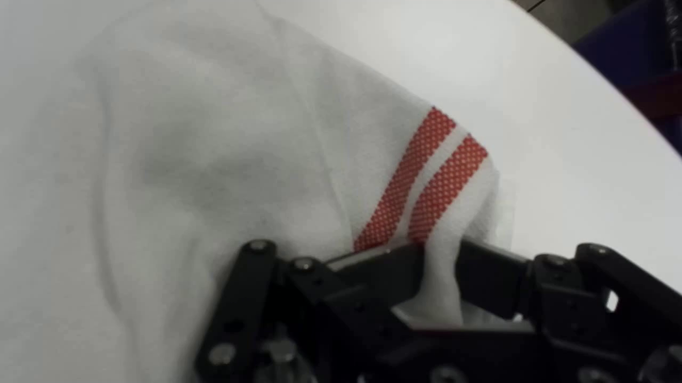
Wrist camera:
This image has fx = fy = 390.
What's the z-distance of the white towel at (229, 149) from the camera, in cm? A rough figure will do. The camera is separated from the white towel at (229, 149) by 13 cm.
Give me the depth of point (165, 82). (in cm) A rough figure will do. From the viewpoint of this photo, point (165, 82) is 13 cm away.
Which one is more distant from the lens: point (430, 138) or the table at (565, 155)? Between the table at (565, 155) and point (430, 138), the one that lies farther from the camera is the table at (565, 155).
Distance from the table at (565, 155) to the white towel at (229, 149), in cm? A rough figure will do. The distance from the white towel at (229, 149) to the table at (565, 155) is 14 cm.
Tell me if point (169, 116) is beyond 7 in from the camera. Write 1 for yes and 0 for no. 0
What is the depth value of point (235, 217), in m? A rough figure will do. Relative to the camera, point (235, 217) sits at a depth of 0.13 m.
